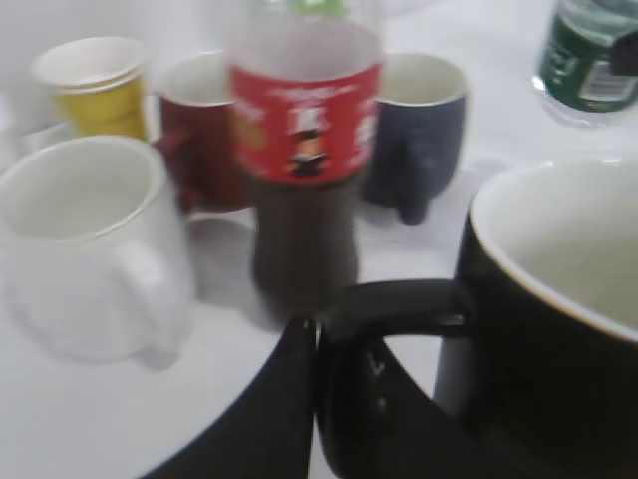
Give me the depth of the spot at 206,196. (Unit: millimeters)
Its depth is about 338 millimeters.
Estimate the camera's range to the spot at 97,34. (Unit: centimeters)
Approximately 42.5 centimeters.
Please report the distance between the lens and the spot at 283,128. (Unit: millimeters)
That's 175 millimeters.
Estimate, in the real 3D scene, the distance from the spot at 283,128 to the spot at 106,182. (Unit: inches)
Best guess: 5.8 inches.
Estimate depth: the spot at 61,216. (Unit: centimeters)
27.1 centimeters or so.
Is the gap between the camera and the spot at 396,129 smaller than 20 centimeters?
nope
